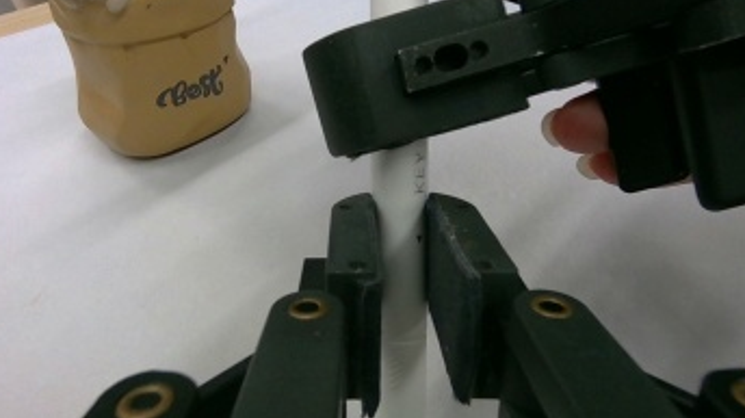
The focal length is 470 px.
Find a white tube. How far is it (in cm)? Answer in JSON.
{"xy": [401, 252], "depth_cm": 9.6}
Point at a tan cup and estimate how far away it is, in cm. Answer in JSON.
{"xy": [161, 70], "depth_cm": 20.2}
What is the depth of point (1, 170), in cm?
22.7
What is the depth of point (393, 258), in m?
0.096
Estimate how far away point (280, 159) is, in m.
0.234
